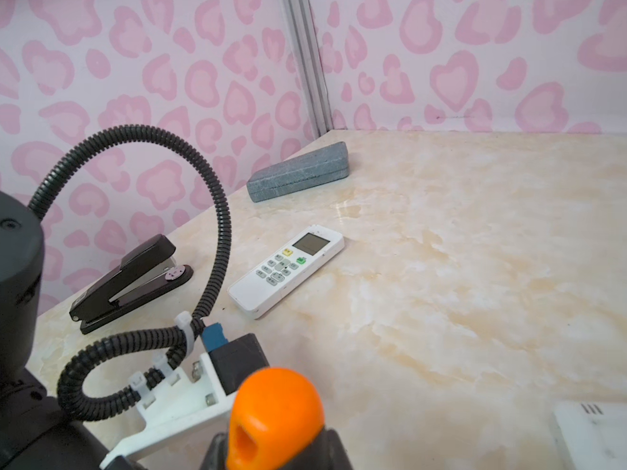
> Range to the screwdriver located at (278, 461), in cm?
About 6.5 centimetres.
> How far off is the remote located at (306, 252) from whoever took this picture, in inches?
Roughly 13.5 inches.
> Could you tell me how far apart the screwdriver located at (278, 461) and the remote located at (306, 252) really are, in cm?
Somewhere around 28.4 centimetres.
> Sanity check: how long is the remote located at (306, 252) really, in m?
Best guess, 0.131 metres.
